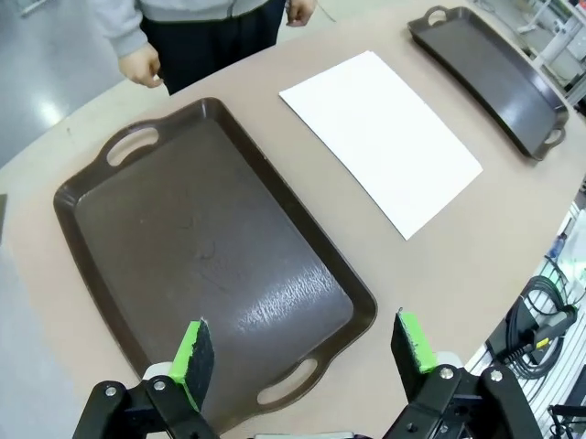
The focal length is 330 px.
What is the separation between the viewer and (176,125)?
0.443m

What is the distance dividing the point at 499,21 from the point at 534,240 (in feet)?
9.770

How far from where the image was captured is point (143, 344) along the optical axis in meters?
0.355

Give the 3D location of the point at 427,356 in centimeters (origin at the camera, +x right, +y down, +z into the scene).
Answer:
(4.6, 4.5, 9.9)

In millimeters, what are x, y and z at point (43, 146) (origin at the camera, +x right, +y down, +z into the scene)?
(-1303, -399, 1352)

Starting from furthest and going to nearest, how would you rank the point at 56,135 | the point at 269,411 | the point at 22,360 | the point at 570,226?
the point at 56,135
the point at 22,360
the point at 570,226
the point at 269,411

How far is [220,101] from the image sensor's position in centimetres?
44.4

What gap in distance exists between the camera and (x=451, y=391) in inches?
3.12

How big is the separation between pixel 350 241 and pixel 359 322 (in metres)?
0.107

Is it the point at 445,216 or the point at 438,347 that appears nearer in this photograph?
the point at 438,347

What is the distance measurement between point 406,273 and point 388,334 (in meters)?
0.085

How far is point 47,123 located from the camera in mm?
1402

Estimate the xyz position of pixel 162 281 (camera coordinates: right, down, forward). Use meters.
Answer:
(-0.159, 0.072, 0.381)

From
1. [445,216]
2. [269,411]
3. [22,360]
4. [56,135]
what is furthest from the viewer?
[56,135]

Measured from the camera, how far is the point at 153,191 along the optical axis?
0.415 m

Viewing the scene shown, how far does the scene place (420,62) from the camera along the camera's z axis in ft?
1.852

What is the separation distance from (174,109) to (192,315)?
306mm

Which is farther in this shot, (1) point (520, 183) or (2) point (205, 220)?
(1) point (520, 183)

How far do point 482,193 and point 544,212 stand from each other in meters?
0.163

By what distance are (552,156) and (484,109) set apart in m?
0.200

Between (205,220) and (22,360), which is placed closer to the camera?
(205,220)

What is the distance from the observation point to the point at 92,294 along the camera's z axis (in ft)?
1.137

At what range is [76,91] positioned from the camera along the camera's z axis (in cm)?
148.3
